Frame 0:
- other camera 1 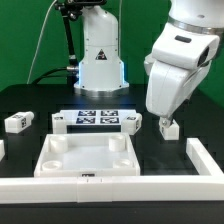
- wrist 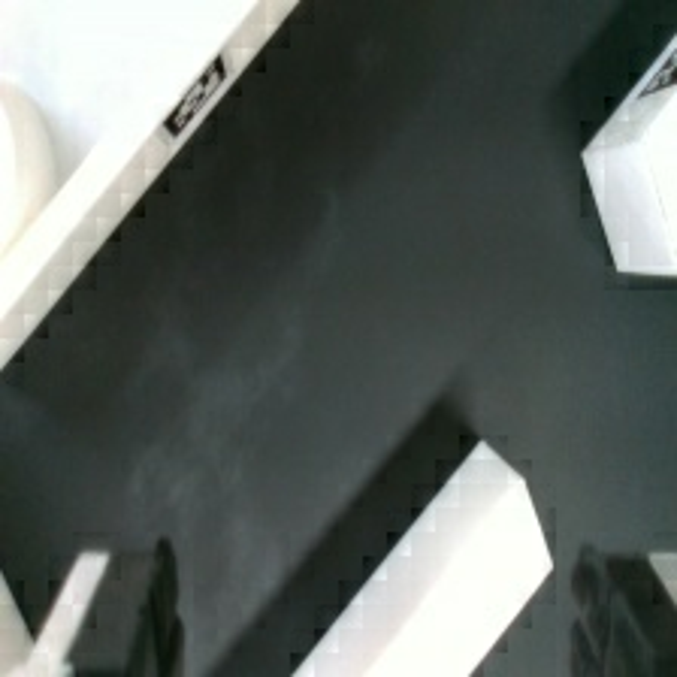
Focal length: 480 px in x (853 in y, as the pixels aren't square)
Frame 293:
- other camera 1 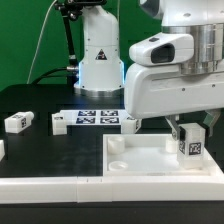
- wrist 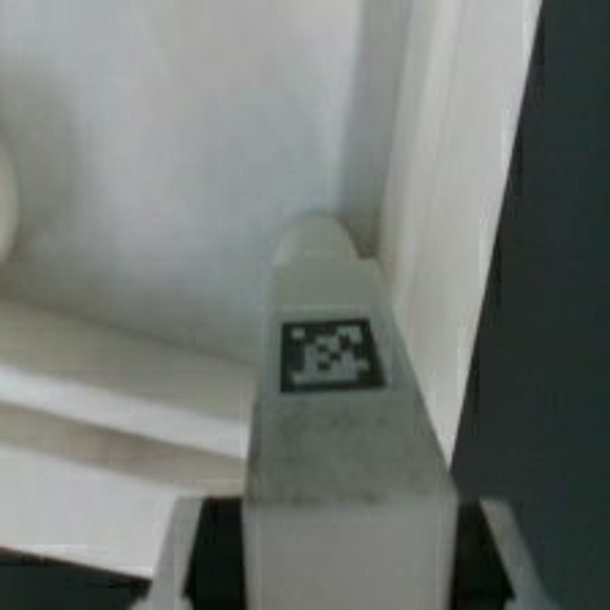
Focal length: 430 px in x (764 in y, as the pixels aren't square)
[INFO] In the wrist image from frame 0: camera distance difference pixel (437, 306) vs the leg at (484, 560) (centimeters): 2
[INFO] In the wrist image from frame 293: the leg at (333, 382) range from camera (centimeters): 8
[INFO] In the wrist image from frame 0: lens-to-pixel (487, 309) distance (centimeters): 18
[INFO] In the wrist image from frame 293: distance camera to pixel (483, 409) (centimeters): 17
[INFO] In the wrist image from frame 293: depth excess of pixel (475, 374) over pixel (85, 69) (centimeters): 3
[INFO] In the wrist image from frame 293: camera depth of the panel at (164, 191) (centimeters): 14
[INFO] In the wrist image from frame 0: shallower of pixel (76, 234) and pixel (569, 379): pixel (76, 234)
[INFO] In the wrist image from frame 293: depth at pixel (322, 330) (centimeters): 9
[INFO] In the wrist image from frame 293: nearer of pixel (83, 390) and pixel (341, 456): pixel (341, 456)
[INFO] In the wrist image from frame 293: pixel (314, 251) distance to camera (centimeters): 13
